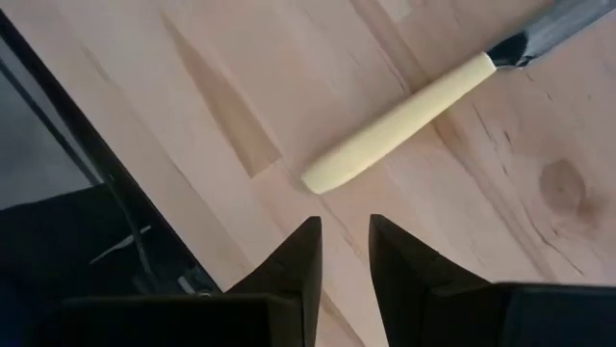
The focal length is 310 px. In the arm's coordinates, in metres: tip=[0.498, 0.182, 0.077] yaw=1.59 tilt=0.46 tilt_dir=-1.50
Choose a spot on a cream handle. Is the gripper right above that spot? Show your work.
Cream handle: at (375, 141)
Where the gripper would land: (392, 164)
Error right in the image ~ -0.010 m
Error up in the image ~ 0.012 m
Image right, in the arm's axes = (cos(yaw), sin(yaw)) = (cos(1.59), sin(1.59)) = (-0.019, 1.000)
Image up, in the arm's axes = (-sin(yaw), cos(yaw)) = (-1.000, -0.019)
Move = error right * image right + error up * image up = -0.010 * (-0.019, 1.000) + 0.012 * (-1.000, -0.019) = (-0.012, -0.010) m
Target = tip + move = (0.498, 0.182) + (-0.012, -0.010) = (0.486, 0.172) m
Length of the move = sqrt((-0.012)**2 + (-0.010)**2) = 0.016 m
Lined up (within 0.02 m)? 0.016 < 0.02, so yes
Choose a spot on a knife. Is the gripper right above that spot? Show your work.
Knife: at (339, 167)
Where the gripper would land: (392, 164)
Error right in the image ~ -0.030 m
Error up in the image ~ -0.006 m
Image right, in the arm's axes = (cos(yaw), sin(yaw)) = (cos(1.59), sin(1.59)) = (-0.019, 1.000)
Image up, in the arm's axes = (-sin(yaw), cos(yaw)) = (-1.000, -0.019)
Move = error right * image right + error up * image up = -0.030 * (-0.019, 1.000) + (-0.006) * (-1.000, -0.019) = (0.007, -0.030) m
Target = tip + move = (0.498, 0.182) + (0.007, -0.030) = (0.505, 0.152) m
Length of the move = sqrt(0.007**2 + (-0.030)**2) = 0.031 m
Lined up (within 0.02 m)? 0.031 >= 0.02, so no
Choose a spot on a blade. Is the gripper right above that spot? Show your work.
Blade: at (512, 51)
Where the gripper would land: (392, 164)
Error right in the image ~ 0.045 m
Error up in the image ~ 0.057 m
Image right, in the arm's axes = (cos(yaw), sin(yaw)) = (cos(1.59), sin(1.59)) = (-0.019, 1.000)
Image up, in the arm's axes = (-sin(yaw), cos(yaw)) = (-1.000, -0.019)
Move = error right * image right + error up * image up = 0.045 * (-0.019, 1.000) + 0.057 * (-1.000, -0.019) = (-0.058, 0.044) m
Target = tip + move = (0.498, 0.182) + (-0.058, 0.044) = (0.440, 0.226) m
Length of the move = sqrt((-0.058)**2 + 0.044**2) = 0.073 m
Lined up (within 0.02 m)? 0.073 >= 0.02, so no
